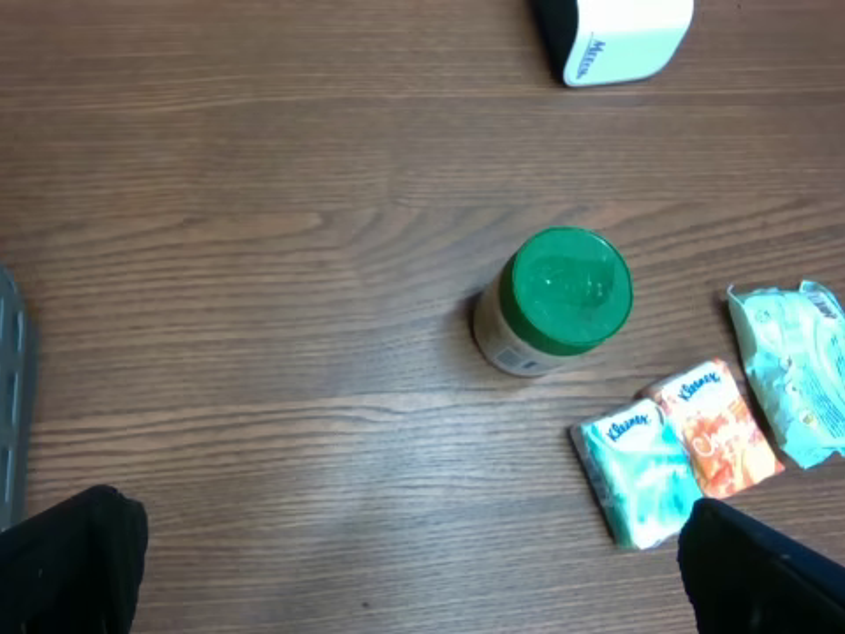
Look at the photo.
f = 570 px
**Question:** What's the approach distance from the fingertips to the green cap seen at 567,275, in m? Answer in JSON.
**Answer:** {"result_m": 0.202}

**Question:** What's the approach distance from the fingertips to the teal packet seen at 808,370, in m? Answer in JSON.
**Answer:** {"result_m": 0.239}

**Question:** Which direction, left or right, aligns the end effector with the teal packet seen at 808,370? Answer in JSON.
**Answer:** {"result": "right"}

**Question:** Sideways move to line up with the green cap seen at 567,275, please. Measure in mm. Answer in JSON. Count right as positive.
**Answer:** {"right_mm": 81}

